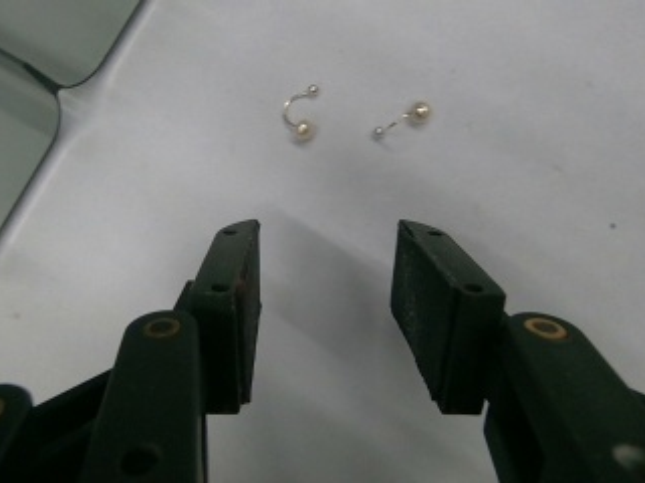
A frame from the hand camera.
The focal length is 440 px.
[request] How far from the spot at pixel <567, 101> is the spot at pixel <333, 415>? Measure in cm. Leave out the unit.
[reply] 11.0
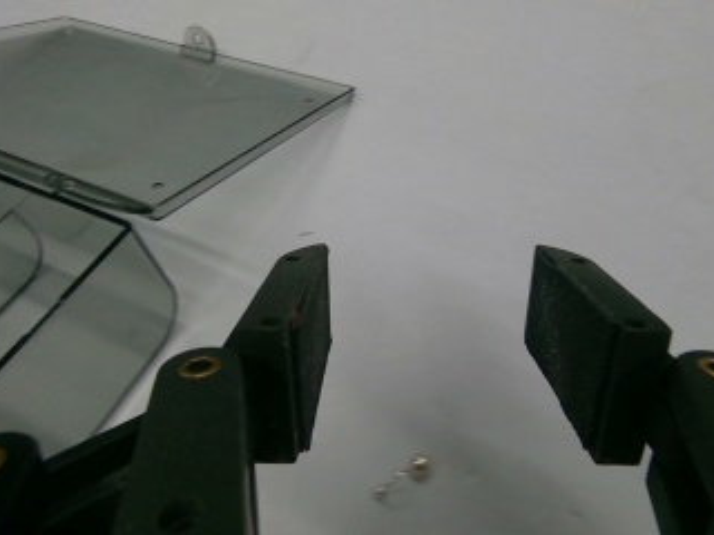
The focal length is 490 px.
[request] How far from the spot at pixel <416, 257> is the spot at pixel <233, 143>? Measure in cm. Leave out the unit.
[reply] 9.3
